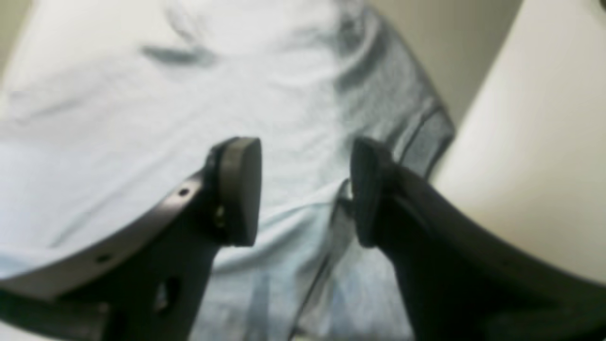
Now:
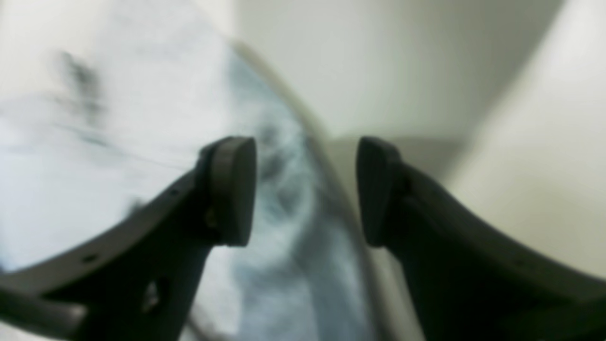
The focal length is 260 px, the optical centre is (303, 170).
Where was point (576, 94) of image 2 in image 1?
[519, 23]
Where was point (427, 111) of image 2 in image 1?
[454, 41]
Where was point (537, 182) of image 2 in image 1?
[519, 57]
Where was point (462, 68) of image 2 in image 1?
[465, 22]
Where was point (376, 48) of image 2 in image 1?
[417, 21]
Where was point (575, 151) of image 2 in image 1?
[529, 42]
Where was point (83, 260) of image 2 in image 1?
on the gripper
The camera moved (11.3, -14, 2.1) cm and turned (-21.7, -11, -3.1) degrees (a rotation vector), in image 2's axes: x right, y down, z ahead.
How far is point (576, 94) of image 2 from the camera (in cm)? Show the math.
Match in image 1: (519, 23)
Lens distortion: small
Corrected for the turn = (519, 23) rotated by (21.7, 11, 3.1) degrees = (781, -212)
Parallax in y = -212 − 94 = -306 px
Pixels from centre = -212 − 170 = -382 px
Depth = (focal length × move down − pixels from centre × move ahead) ÷ parallax = (260 × (-14) − (-382) × 2.1) ÷ (-306) = (-3640 − (-802.2)) ÷ (-306) = -2837.8 ÷ (-306) = 9.3 cm
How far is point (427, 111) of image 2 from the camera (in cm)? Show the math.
Match in image 1: (454, 41)
Lens distortion: small
Corrected for the turn = (454, 41) rotated by (21.7, 11, 3.1) degrees = (625, -151)
Parallax in y = -151 − 111 = -262 px
Pixels from centre = -151 − 170 = -321 px
Depth = (focal length × move down − pixels from centre × move ahead) ÷ parallax = (260 × (-14) − (-321) × 2.1) ÷ (-262) = (-3640 − (-674.1)) ÷ (-262) = -2965.9 ÷ (-262) = 11.3 cm
